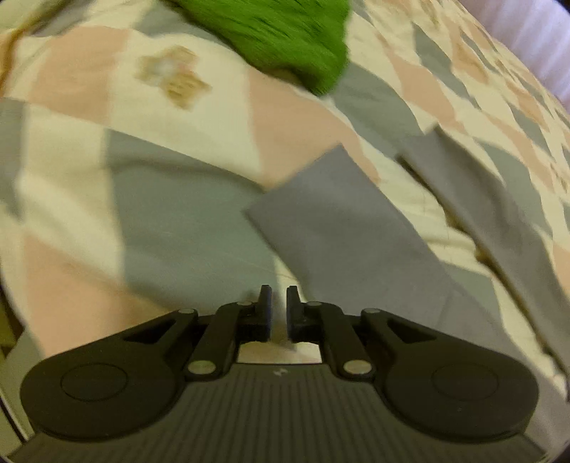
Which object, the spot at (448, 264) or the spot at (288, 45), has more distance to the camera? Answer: the spot at (448, 264)
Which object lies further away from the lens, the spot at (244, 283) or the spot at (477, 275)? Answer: the spot at (477, 275)
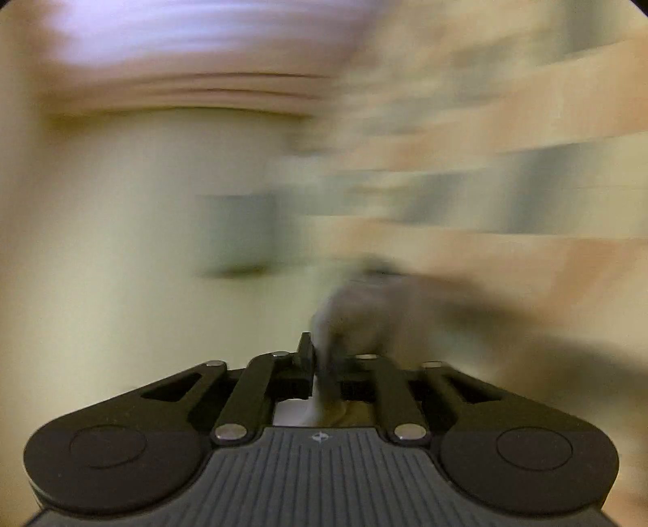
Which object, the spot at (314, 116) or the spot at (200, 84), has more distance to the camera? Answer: the spot at (314, 116)
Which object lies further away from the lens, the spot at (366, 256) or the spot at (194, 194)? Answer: the spot at (194, 194)
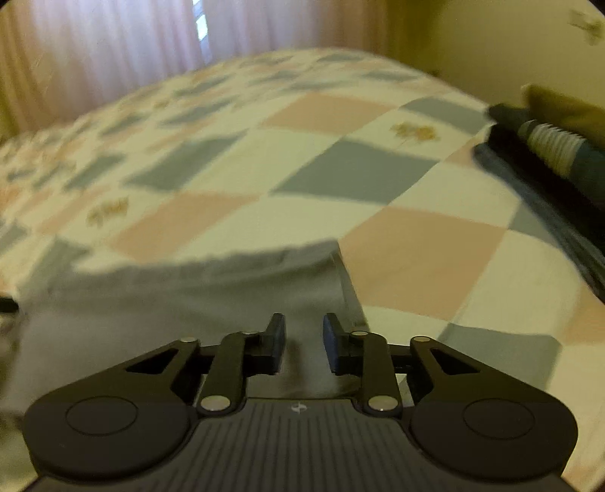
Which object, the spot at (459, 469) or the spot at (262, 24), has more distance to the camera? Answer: the spot at (262, 24)
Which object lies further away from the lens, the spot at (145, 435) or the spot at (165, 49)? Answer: the spot at (165, 49)
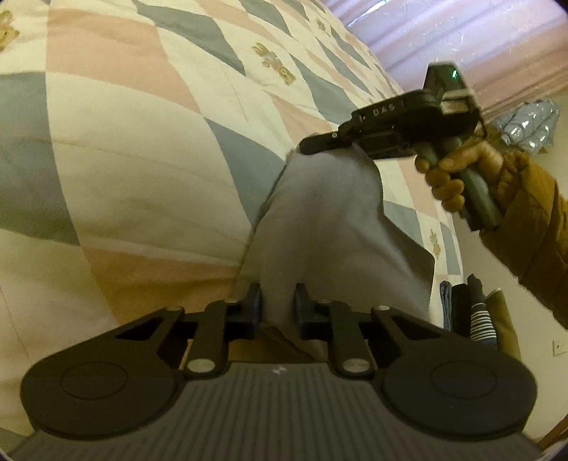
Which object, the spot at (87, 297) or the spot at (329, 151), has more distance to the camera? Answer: the spot at (329, 151)
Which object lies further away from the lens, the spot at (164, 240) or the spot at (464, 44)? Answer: the spot at (464, 44)
